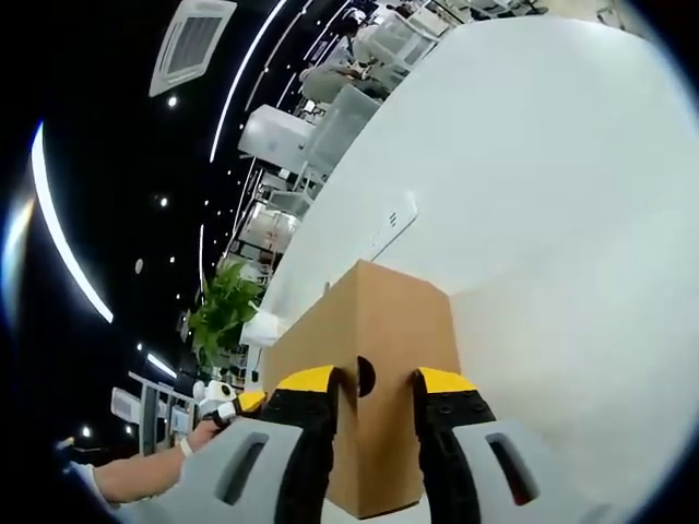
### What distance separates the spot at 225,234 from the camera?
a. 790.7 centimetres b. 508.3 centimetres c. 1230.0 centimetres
b.

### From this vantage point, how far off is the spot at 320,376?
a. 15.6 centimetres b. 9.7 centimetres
b.

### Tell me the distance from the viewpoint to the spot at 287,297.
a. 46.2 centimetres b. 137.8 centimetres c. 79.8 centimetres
c.

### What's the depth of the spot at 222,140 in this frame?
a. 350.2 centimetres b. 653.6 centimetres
a.

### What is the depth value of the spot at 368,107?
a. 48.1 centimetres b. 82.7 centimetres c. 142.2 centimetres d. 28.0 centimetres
b.

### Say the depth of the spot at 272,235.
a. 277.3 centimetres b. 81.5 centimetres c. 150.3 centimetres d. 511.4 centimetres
d.

